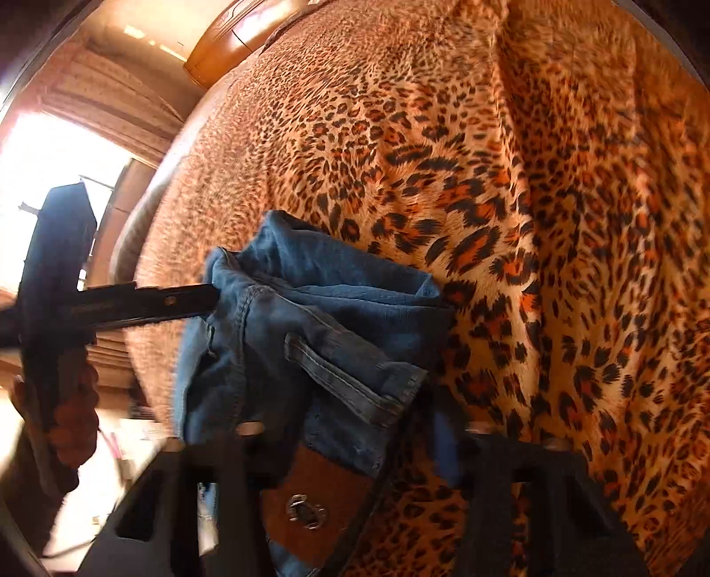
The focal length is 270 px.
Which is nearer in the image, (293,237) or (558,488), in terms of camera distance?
(558,488)

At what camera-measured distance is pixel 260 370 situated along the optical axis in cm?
12.4

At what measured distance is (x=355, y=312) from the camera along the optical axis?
0.394 feet

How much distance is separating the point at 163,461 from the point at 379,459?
84 millimetres

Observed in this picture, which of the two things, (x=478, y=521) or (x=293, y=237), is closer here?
(x=478, y=521)

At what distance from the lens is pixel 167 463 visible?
0.185 ft

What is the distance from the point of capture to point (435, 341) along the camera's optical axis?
110 millimetres

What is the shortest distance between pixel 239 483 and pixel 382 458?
65mm

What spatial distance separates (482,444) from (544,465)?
0.83 inches

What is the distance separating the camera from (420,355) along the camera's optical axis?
109mm

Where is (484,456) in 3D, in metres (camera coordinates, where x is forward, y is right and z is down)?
(0.062, 0.035, 0.043)

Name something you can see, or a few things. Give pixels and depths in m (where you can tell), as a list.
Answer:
- leopard-print cover (532, 199)
- wooden headboard (231, 40)
- bright window (40, 168)
- pants (320, 328): 0.109 m

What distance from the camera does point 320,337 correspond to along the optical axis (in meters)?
0.107

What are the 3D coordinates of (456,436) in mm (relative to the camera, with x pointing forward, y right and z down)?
(71, 29, 39)

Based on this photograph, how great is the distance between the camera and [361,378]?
0.096 metres

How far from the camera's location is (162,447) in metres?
0.062

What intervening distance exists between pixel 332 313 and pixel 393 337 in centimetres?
3.1
